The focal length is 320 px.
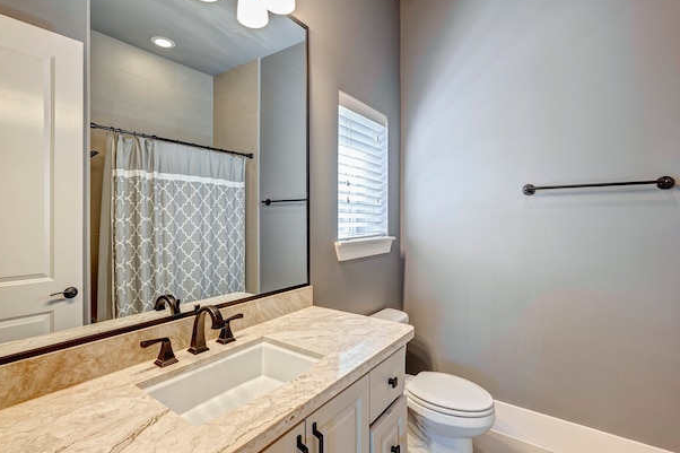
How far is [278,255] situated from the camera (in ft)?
4.78

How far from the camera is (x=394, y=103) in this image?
224 centimetres

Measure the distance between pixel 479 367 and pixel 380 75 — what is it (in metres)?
1.99

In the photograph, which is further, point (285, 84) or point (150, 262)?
point (285, 84)

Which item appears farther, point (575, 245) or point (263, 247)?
point (575, 245)

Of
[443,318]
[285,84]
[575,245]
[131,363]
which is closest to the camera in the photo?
[131,363]

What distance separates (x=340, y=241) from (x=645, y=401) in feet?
5.67

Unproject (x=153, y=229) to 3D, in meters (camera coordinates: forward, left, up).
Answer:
(1.02, 0.60, -0.01)

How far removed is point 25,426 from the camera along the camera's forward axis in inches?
25.3

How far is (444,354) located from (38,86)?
235 cm

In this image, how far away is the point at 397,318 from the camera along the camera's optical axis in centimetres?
200

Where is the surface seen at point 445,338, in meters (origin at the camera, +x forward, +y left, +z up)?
(2.17, -0.71, -0.75)

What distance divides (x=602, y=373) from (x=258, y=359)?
181 centimetres

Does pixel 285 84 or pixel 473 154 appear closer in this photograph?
pixel 285 84

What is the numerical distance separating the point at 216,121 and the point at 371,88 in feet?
3.73

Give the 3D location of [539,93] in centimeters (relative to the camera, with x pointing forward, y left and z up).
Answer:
(185, -115, 77)

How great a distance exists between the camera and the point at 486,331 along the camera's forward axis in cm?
202

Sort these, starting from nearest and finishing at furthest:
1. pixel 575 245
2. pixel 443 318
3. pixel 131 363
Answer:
pixel 131 363
pixel 575 245
pixel 443 318

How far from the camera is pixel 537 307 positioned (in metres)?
1.87

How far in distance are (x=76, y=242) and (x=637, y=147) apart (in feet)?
7.77

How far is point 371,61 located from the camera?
1.99 m

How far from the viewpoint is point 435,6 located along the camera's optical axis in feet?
7.08

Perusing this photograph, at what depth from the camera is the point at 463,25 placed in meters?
2.06
